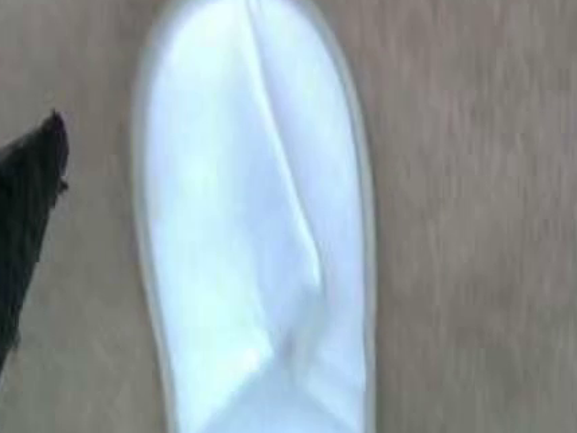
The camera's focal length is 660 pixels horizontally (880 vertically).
Find the depth of the spot at pixel (503, 277). Reply in plain English.
Answer: From the lens, the spot at pixel (503, 277) is about 12.8 inches away.
Give me the range from the camera to the spot at pixel (570, 284). Reply in plain English.
Answer: In camera coordinates, the spot at pixel (570, 284) has a depth of 12.8 inches.
Find the distance between the spot at pixel (456, 297) and the camera. Reply in plain English.
Answer: From the lens, the spot at pixel (456, 297) is about 12.7 inches away.
